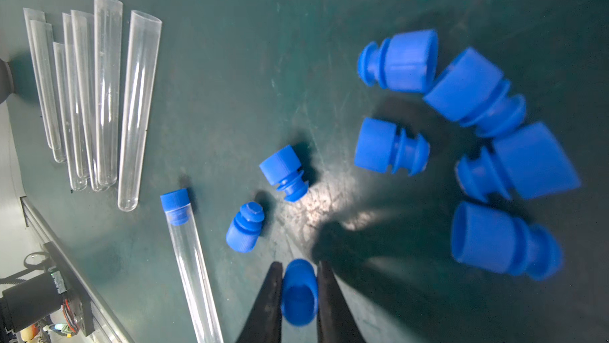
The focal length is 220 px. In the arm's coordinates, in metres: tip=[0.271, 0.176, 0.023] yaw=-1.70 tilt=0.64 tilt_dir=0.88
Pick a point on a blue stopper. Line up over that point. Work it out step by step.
Blue stopper: at (299, 295)
Going straight down, the gripper lands at: (313, 258)
Gap right in the picture ≈ 0.009 m, ignoring height (the point only appears left of the landing spot because of the viewpoint)
Gap up in the picture ≈ 0.003 m
Picture right, in the arm's axes = (cos(yaw), sin(yaw)) = (cos(-1.70), sin(-1.70)) = (-0.129, -0.992)
Picture up, in the arm's axes = (-sin(yaw), cos(yaw)) = (0.992, -0.129)
Move = gap right * picture right + gap up * picture up = 0.009 * (-0.129, -0.992) + 0.003 * (0.992, -0.129) = (0.002, -0.009) m
Target = tip + move = (0.271, 0.176) + (0.002, -0.009) = (0.273, 0.167) m
Length of the move = sqrt(0.002^2 + (-0.009)^2) = 0.009 m
Lined up before the move (within 0.02 m)? 0.009 < 0.02, so yes
